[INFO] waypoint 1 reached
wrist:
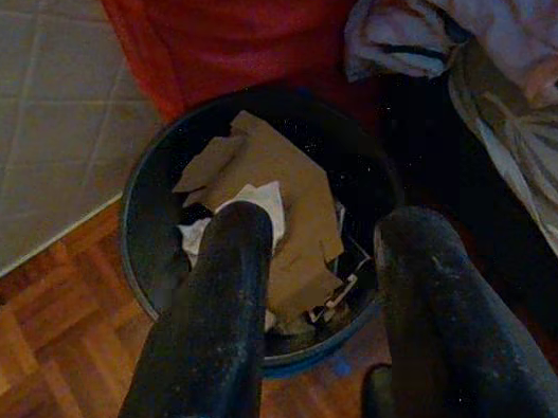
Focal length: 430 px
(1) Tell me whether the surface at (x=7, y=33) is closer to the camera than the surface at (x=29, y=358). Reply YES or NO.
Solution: YES
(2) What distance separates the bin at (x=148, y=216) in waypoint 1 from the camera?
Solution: I'd estimate 48.2 centimetres.
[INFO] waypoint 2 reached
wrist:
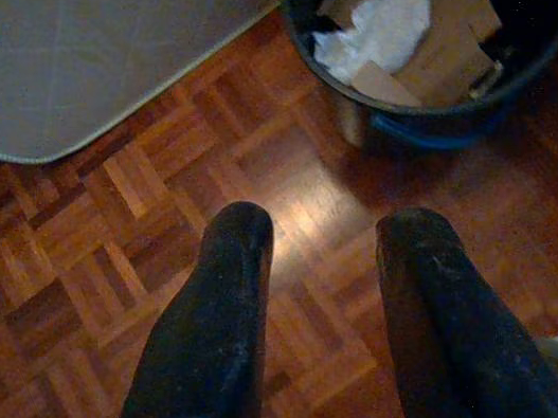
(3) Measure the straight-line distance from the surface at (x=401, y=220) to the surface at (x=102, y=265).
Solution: Approximately 73.8 centimetres.
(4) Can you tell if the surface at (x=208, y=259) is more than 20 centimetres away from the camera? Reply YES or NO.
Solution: NO
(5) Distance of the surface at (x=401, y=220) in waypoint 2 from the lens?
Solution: Looks like 9.3 centimetres.
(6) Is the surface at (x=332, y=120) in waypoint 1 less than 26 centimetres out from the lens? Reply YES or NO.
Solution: NO
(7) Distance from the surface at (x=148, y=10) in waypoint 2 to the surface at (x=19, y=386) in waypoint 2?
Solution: They're about 65.7 centimetres apart.
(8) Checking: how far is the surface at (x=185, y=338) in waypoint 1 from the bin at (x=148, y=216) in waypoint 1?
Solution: Looks like 44.1 centimetres.
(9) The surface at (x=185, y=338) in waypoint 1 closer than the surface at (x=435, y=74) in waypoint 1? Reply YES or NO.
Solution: YES
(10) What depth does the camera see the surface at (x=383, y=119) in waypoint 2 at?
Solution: About 45.0 centimetres.
